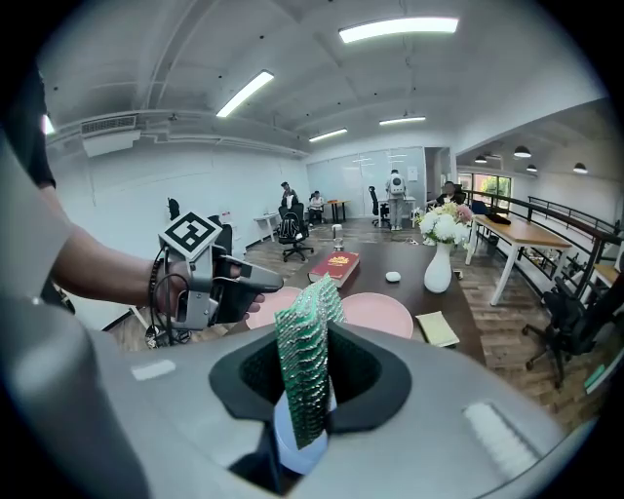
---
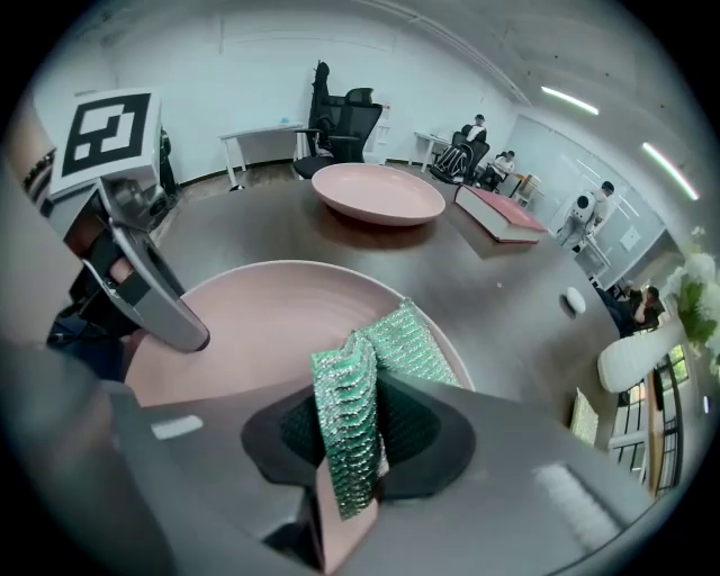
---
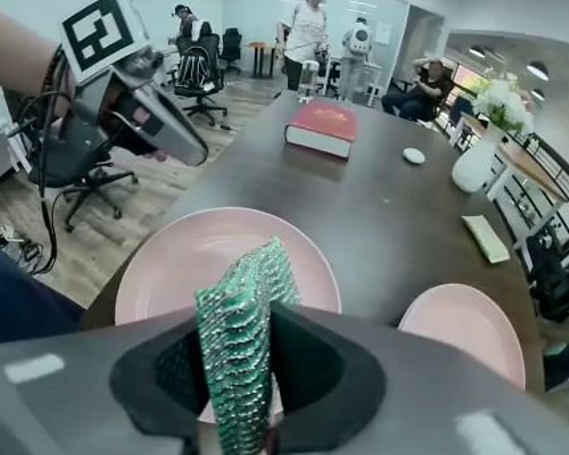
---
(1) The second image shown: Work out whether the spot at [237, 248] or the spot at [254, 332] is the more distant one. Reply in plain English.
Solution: The spot at [237, 248] sits farther back.
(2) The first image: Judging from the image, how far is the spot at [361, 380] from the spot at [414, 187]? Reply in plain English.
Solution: About 5.25 m apart.
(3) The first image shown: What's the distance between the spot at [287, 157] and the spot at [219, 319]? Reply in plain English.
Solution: roughly 5.69 m
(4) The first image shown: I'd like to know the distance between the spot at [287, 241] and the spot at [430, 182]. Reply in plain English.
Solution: Just about 4.71 m.
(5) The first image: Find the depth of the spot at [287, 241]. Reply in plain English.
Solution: Close to 2.50 m.
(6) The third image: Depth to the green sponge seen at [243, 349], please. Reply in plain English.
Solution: The camera is 0.08 m from the green sponge seen at [243, 349].
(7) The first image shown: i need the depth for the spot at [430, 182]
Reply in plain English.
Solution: The depth is 3.64 m.
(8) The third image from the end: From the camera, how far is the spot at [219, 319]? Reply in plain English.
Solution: Depth: 0.20 m.
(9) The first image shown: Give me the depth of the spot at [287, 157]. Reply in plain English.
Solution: Maybe 4.67 m.
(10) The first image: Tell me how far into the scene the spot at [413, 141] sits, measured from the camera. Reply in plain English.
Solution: Somewhere near 3.29 m.
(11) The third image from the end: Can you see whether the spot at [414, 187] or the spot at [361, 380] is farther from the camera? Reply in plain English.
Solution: The spot at [414, 187] is the farther one.
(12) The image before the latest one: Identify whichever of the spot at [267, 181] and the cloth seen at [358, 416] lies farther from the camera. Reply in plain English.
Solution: The spot at [267, 181] is further.
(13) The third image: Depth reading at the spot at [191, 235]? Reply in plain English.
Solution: Maybe 0.26 m.
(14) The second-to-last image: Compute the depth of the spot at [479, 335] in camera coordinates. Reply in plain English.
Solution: Estimated at 0.16 m.
